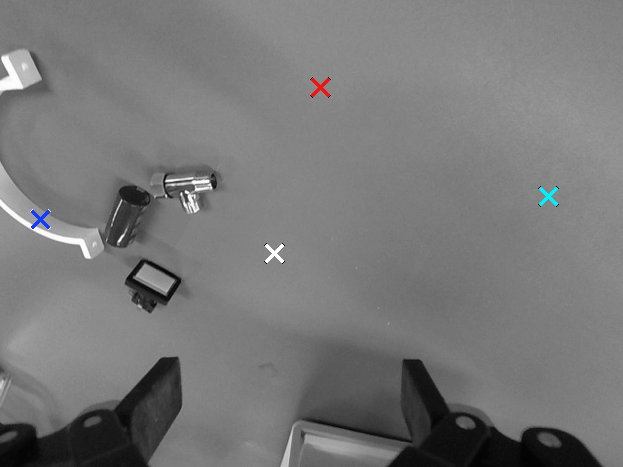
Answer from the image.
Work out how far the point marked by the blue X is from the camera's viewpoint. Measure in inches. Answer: roughly 15.5 in
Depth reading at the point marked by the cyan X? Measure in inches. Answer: roughly 13.0 in
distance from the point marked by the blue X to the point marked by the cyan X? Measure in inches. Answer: roughly 19.7 in
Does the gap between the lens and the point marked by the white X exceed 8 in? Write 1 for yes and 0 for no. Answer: 1
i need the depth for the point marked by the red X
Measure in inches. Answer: roughly 12.0 in
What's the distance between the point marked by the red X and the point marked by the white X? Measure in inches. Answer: roughly 6.8 in
